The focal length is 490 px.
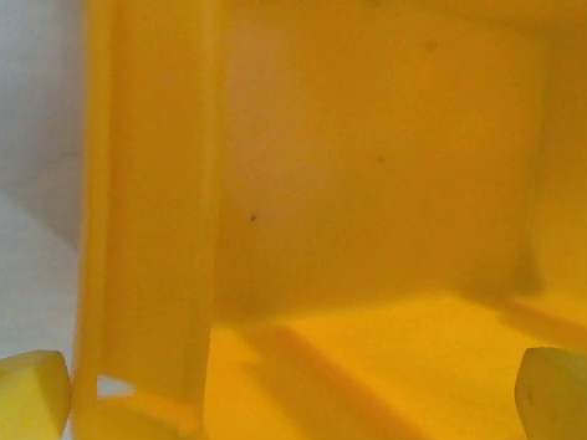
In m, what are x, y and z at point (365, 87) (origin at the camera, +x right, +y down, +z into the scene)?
(0.023, -0.042, 0.154)

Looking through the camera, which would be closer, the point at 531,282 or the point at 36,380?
the point at 36,380

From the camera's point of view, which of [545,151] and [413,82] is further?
[545,151]

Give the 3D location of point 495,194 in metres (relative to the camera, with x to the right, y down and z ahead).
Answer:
(0.079, -0.010, 0.191)

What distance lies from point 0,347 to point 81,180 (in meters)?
0.042

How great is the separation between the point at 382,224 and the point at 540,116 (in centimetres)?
8.8

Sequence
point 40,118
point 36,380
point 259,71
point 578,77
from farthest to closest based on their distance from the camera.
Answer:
point 578,77 > point 259,71 > point 40,118 > point 36,380

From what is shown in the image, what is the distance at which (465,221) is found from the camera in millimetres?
185

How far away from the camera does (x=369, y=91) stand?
155 mm

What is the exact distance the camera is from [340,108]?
0.493 ft

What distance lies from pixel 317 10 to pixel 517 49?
9.0 cm

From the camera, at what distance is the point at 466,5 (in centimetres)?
16.1

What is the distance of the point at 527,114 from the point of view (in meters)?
0.192

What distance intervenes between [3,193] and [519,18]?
0.174 meters

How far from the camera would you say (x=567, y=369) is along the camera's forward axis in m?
0.080

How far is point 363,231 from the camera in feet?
0.532

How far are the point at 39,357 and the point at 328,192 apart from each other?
0.093m

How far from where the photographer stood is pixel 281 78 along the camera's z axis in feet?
0.456

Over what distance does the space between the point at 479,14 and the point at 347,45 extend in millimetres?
56

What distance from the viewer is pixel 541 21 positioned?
6.94 inches

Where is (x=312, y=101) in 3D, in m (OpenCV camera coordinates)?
(0.006, -0.036, 0.145)

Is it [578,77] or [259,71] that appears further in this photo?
[578,77]

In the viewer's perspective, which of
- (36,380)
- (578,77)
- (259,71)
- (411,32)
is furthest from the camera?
(578,77)
